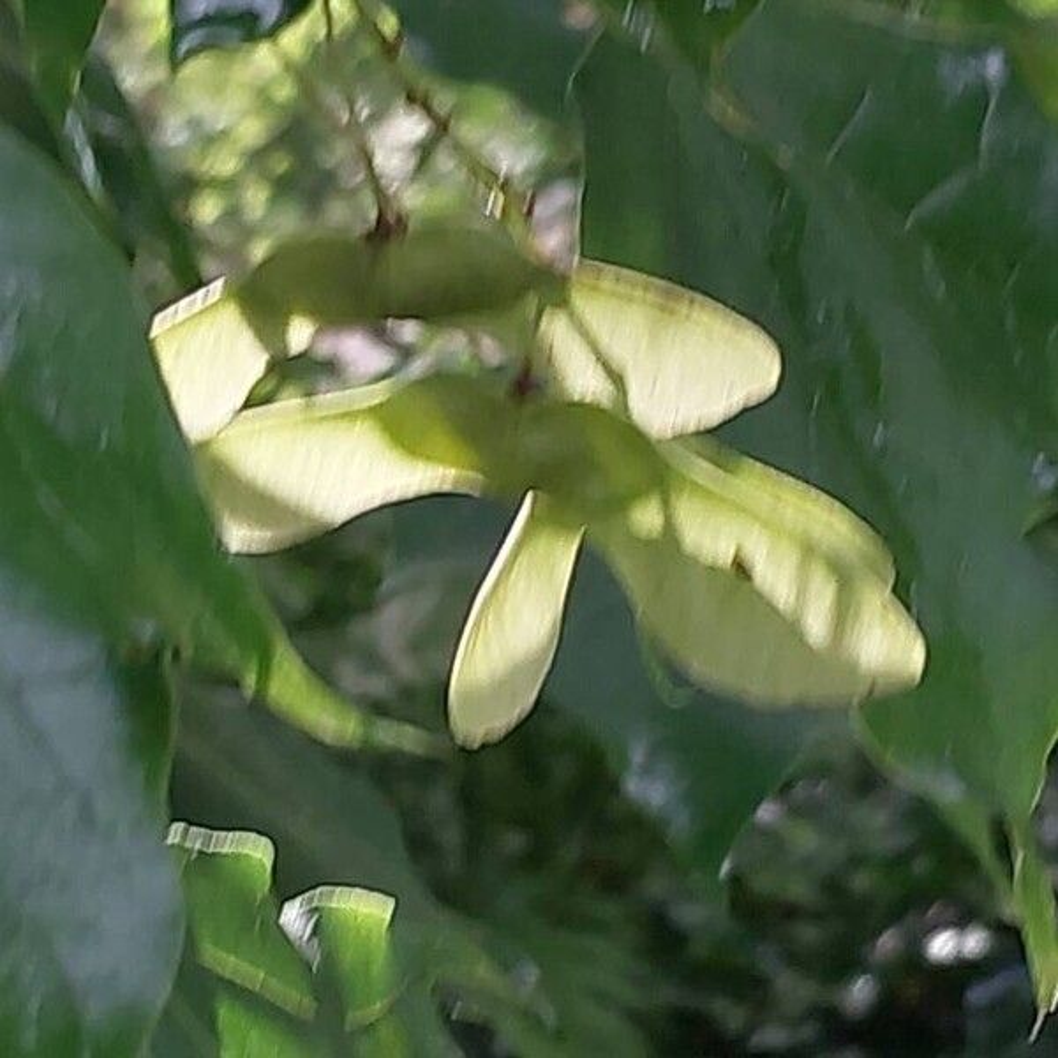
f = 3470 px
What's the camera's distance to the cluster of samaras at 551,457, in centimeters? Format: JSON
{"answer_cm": 20.9}
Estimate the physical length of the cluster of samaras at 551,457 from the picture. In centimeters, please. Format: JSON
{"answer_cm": 5.0}
